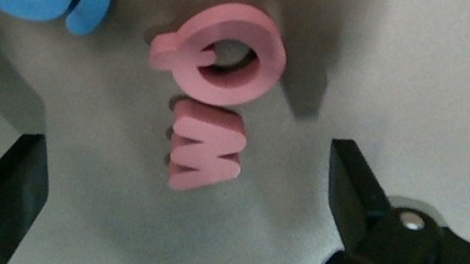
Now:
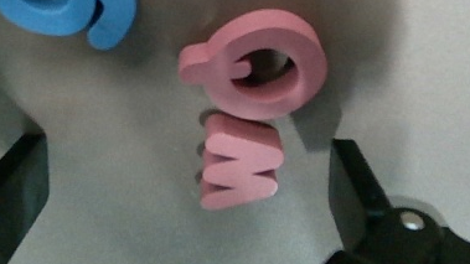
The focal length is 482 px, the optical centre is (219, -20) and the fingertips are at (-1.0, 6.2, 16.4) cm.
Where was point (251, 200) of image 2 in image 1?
[215, 181]
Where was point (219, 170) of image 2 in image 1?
[186, 152]
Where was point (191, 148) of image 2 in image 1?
[161, 130]
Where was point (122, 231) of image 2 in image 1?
[95, 210]
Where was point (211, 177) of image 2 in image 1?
[178, 159]
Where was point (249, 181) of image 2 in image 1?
[214, 163]
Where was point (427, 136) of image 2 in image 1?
[381, 127]
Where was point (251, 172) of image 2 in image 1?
[215, 155]
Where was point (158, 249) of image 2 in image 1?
[128, 228]
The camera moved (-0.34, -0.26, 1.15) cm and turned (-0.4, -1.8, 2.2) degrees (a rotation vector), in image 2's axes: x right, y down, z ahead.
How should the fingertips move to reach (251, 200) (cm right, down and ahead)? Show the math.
Same point in image 1: (215, 181)
Lens distortion: small
Without the rotation = (215, 181) rotated by (0.4, 1.8, -2.2) degrees = (238, 177)
Parallax in y = 177 − 200 = -23 px
Pixels from centre = 177 − (-20) = 197 px
Depth = (focal length × move down − pixels from centre × move ahead) / parallax = (482 × (-0.26) − 197 × 1.15) / (-23) = (-125.32 − 226.55) / (-23) = -351.87 / (-23) = 15.3 cm
Right of the camera = (x − centre x) × depth / focal length = (251 − 219) × 15.3 / 482 = 1.0 cm
Down from the camera = (y − centre y) × depth / focal length = (200 − (-20)) × 15.3 / 482 = 7.0 cm
From the fingertips = (right, down, depth) − fingertips = (1.0, 7.0, 15.3) − (-1.0, 6.2, 16.4) = (2.0, 0.8, -1.1) cm
Between the fingers? maybe
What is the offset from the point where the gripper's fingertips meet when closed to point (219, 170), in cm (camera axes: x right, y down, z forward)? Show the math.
Same point in image 1: (186, 152)
Lens distortion: small
Without the rotation = (186, 152) rotated by (0.4, 1.8, -2.2) degrees = (208, 149)
Parallax in y = 149 − 170 = -21 px
Pixels from centre = 149 − (-20) = 169 px
Depth = (focal length × move down − pixels from centre × move ahead) / parallax = (482 × (-0.26) − 169 × 1.15) / (-21) = (-125.32 − 194.35) / (-21) = -319.67 / (-21) = 15.2 cm
Right of the camera = (x − centre x) × depth / focal length = (219 − 219) × 15.2 / 482 = 0.0 cm
Down from the camera = (y − centre y) × depth / focal length = (170 − (-20)) × 15.2 / 482 = 6.0 cm
From the fingertips = (right, down, depth) − fingertips = (0.0, 6.0, 15.2) − (-1.0, 6.2, 16.4) = (1.0, -0.2, -1.2) cm
Between the fingers? yes
